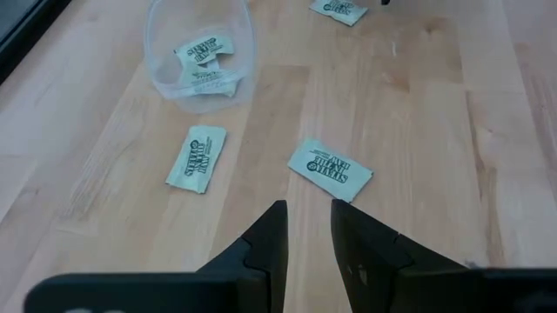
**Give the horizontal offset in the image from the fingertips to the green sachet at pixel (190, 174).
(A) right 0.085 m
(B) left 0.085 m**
B

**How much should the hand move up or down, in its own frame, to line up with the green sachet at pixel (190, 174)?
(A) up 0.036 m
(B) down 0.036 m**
B

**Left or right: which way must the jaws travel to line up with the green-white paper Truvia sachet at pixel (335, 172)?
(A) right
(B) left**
A

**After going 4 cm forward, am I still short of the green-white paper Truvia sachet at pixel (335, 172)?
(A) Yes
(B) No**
A

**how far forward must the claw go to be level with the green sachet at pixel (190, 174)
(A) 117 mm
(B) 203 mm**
A

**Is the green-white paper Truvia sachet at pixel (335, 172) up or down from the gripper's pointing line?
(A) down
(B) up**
A

